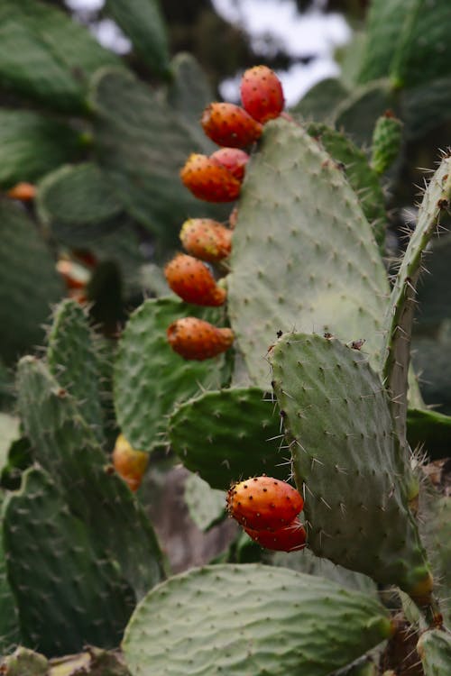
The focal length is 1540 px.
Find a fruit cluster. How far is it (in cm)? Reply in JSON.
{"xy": [218, 187], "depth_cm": 170.1}
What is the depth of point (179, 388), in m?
1.817
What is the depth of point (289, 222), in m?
1.674
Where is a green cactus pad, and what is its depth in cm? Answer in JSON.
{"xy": [301, 251], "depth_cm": 165.6}
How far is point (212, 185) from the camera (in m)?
1.695
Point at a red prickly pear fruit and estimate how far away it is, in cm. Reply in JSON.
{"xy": [263, 503], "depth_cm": 131.3}
